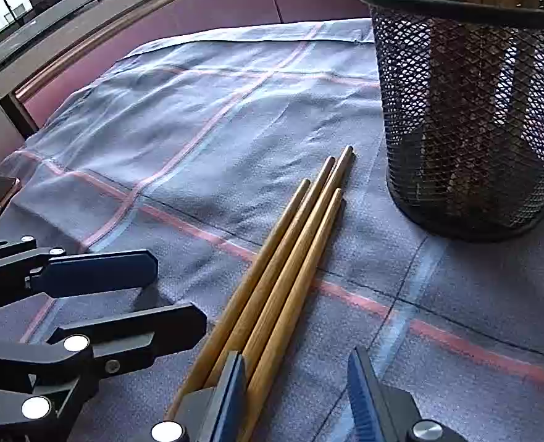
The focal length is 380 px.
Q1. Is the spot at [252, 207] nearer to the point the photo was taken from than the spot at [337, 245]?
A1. nope

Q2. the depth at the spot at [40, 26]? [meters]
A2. about 0.671 meters

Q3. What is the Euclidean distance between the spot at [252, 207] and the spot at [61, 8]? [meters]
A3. about 0.861 meters

